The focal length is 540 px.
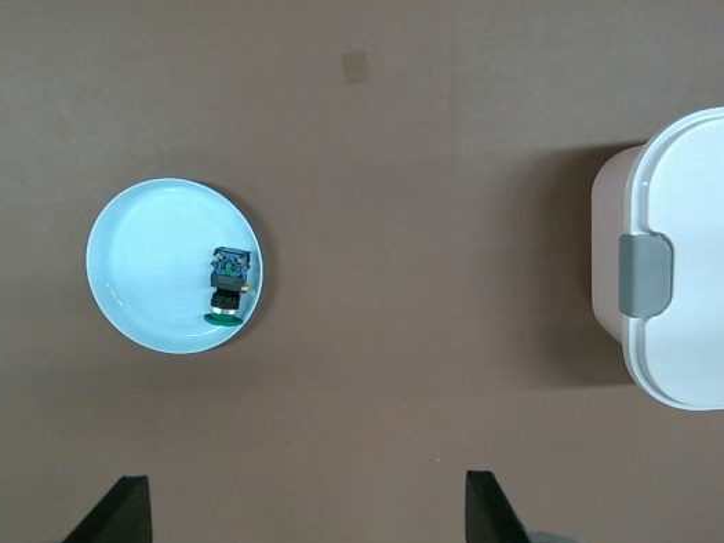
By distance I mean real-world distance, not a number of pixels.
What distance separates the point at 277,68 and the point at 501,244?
0.950ft

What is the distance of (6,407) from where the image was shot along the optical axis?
1.958 feet

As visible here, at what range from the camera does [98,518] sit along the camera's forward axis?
12.1cm

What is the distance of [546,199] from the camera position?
1.822ft

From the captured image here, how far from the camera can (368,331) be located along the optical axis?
1.905ft

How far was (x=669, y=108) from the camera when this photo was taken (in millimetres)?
539

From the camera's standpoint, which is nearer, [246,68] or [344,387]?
[246,68]

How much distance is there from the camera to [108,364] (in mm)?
588

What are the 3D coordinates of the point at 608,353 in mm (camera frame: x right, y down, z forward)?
(268, 89, 585)

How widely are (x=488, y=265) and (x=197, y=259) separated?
0.31 metres

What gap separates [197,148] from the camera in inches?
21.49

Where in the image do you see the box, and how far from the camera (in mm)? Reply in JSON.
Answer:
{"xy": [713, 277], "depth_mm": 411}

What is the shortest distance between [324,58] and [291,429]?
0.40 metres

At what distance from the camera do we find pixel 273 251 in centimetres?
56.5

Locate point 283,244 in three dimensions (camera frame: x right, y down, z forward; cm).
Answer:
(-8.3, -2.8, 56.4)

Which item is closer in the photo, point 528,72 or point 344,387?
point 528,72

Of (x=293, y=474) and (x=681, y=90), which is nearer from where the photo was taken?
(x=681, y=90)

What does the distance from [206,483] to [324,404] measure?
173 mm
